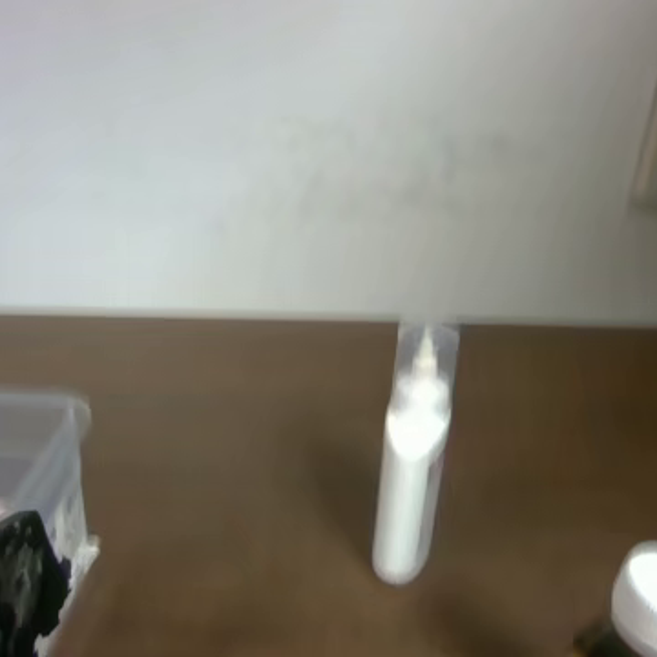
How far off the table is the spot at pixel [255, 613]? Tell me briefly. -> Measured up from the table, the spot at pixel [255, 613] is at 0mm.
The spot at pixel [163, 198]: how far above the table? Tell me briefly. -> Measured up from the table, the spot at pixel [163, 198] is at 125mm.
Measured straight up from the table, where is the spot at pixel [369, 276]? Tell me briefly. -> Relative to the table, the height of the spot at pixel [369, 276] is 50mm.
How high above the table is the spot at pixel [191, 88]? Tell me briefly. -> Measured up from the table, the spot at pixel [191, 88] is at 227mm.
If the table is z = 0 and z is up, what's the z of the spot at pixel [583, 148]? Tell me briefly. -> Relative to the table, the height of the spot at pixel [583, 148] is 188mm.
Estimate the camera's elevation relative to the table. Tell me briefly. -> The camera is 263mm above the table.
